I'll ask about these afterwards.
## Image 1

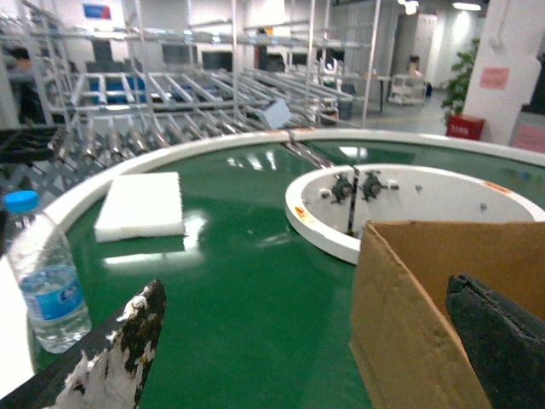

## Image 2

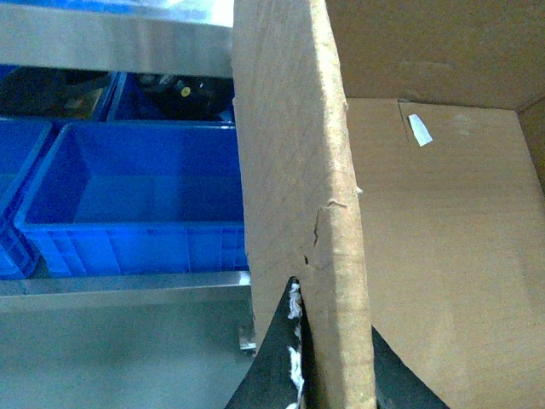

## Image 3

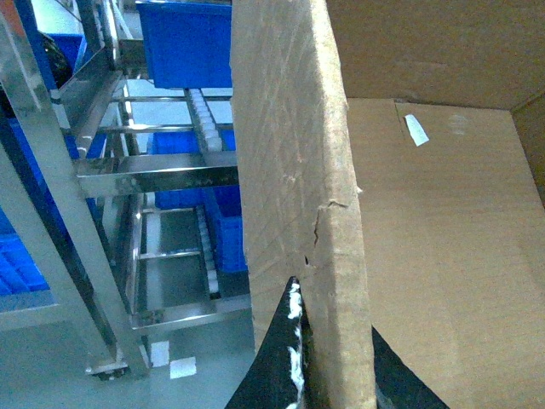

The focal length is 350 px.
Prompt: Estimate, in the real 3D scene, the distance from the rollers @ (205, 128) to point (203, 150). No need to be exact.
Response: 11 centimeters.

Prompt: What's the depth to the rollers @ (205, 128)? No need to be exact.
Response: 64 centimeters.

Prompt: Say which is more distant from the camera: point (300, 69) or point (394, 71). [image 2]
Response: Point (394, 71).

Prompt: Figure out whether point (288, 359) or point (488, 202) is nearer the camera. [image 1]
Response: Point (288, 359).

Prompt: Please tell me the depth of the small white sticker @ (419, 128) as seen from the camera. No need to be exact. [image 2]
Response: 32 centimeters.

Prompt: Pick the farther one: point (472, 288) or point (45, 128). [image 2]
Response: Point (45, 128).

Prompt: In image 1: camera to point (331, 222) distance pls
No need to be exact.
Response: 108 centimeters.

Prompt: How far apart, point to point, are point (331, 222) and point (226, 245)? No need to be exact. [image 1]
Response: 46 centimeters.

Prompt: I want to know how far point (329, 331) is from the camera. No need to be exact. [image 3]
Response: 7 centimeters.

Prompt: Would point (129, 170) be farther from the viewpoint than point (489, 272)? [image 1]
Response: Yes.

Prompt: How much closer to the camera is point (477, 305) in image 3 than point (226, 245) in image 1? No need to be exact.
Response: 43 centimeters.

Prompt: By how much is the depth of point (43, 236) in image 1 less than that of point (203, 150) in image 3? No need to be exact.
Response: 16 centimeters.

